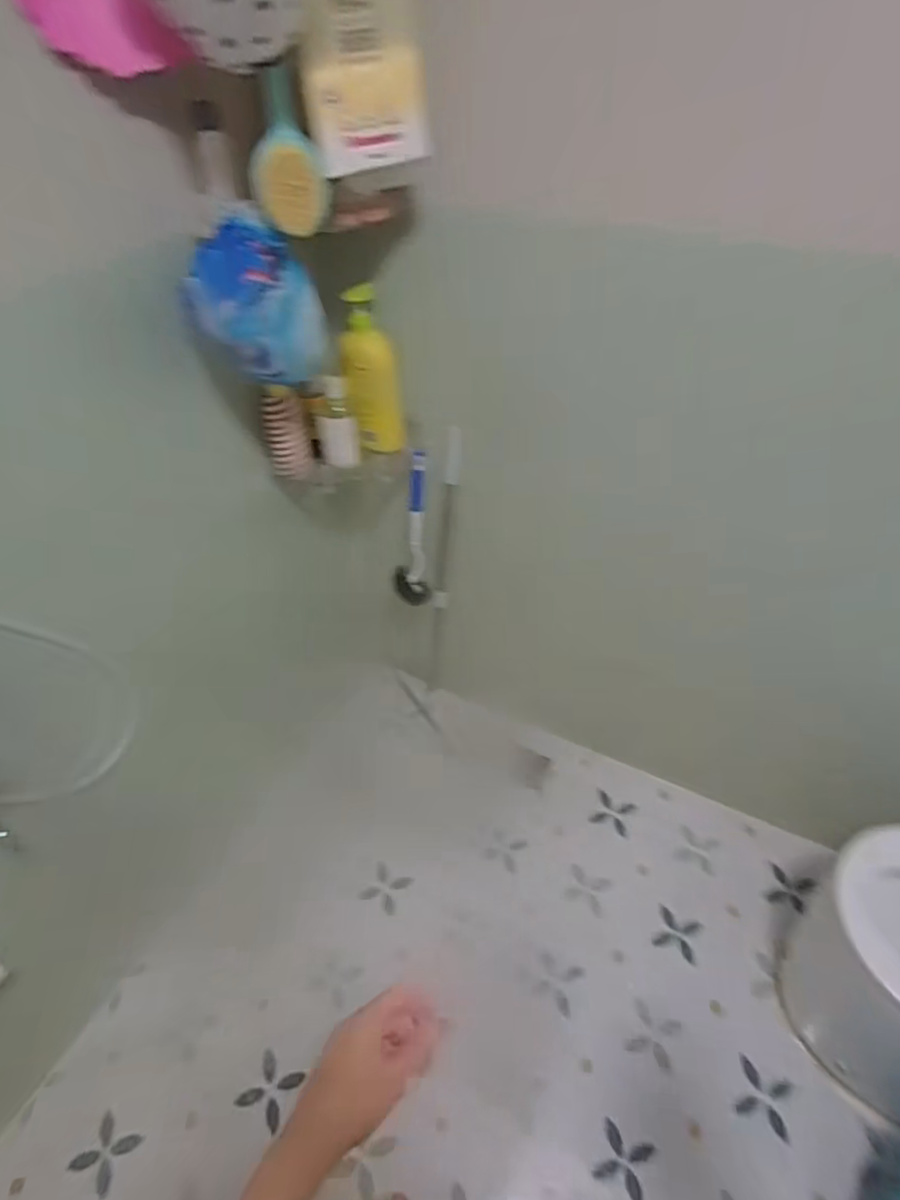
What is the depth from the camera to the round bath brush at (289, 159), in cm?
72.1
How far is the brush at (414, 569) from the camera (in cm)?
124.7
